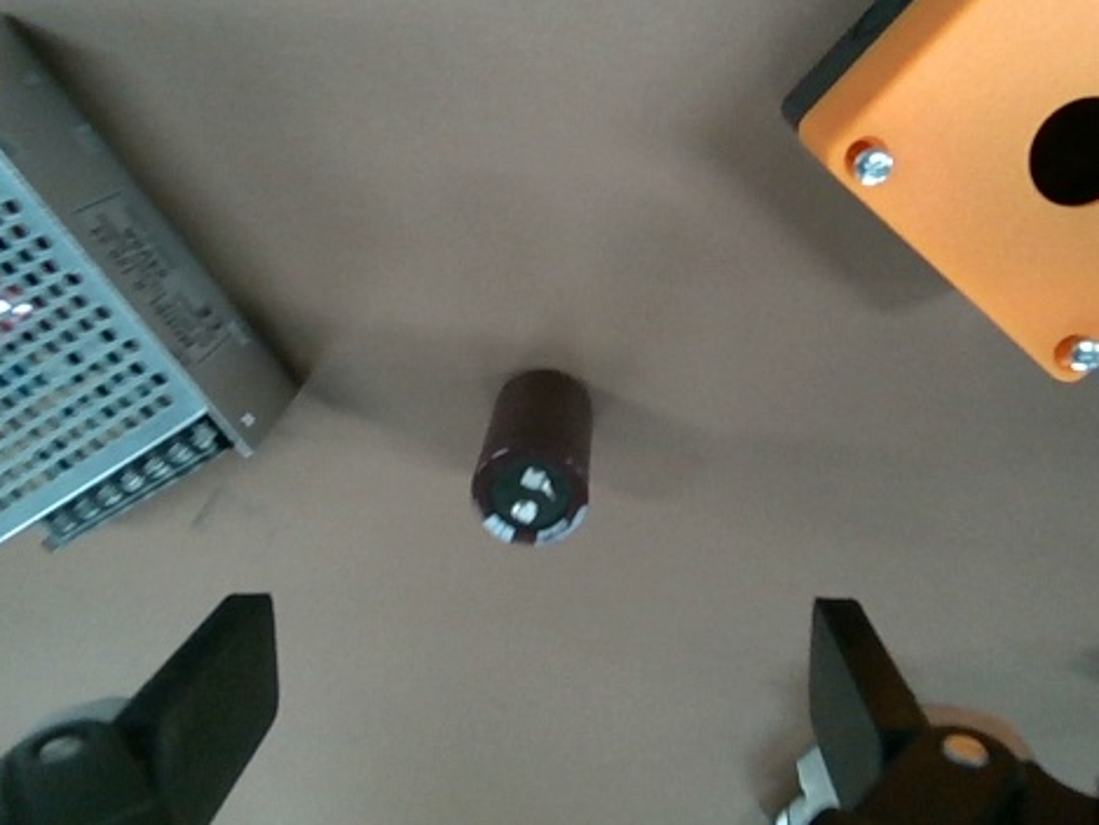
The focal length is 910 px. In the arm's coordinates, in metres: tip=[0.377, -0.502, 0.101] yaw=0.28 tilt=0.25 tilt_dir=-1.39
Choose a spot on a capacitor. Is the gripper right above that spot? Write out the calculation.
Capacitor: at (537, 441)
Going straight down, the gripper lands at: (564, 467)
Gap right in the image ≈ -0.007 m
Gap up in the image ≈ 0.005 m
Image right, in the arm's axes = (cos(yaw), sin(yaw)) = (cos(0.28), sin(0.28)) = (0.961, 0.276)
Image up, in the arm's axes = (-sin(yaw), cos(yaw)) = (-0.276, 0.961)
Move = gap right × image right + gap up × image up = -0.007 × (0.961, 0.276) + 0.005 × (-0.276, 0.961) = (-0.008, 0.003) m
Target = tip + move = (0.377, -0.502) + (-0.008, 0.003) = (0.369, -0.499) m
Length of the move = √((-0.008)² + 0.003²) = 0.009 m
Lined up (within 0.02 m)? 0.009 < 0.02, so yes
